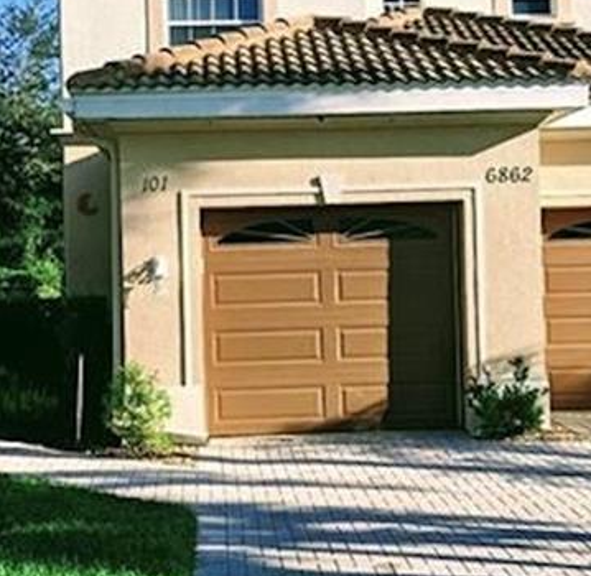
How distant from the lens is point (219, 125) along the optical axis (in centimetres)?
1424

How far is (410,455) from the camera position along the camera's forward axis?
13330 mm

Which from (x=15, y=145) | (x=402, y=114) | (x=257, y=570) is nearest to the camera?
(x=257, y=570)

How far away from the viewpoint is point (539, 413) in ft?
47.2

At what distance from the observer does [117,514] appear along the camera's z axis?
33.5 feet

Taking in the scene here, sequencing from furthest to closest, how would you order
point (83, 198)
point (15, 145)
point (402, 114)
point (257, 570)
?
point (15, 145) > point (83, 198) > point (402, 114) > point (257, 570)

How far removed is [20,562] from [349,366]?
695 cm

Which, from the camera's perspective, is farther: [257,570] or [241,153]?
[241,153]

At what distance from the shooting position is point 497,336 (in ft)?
47.8

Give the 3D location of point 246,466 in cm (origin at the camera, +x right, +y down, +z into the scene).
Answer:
(-52, 188, 1298)

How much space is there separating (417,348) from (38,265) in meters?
26.6

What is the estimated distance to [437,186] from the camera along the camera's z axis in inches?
572

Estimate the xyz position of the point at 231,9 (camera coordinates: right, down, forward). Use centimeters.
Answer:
(-103, -449, 1973)

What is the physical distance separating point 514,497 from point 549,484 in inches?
29.1

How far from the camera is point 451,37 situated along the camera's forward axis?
1640cm

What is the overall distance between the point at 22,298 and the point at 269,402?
3.90 meters

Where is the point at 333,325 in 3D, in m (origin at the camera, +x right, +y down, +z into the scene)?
(0.45, 0.44, 14.74)

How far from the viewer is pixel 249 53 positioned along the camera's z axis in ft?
49.4

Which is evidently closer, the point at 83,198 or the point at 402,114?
the point at 402,114

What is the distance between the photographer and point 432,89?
13.9 meters

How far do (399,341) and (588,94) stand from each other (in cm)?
364

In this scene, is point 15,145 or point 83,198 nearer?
point 83,198

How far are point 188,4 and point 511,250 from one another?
779 centimetres
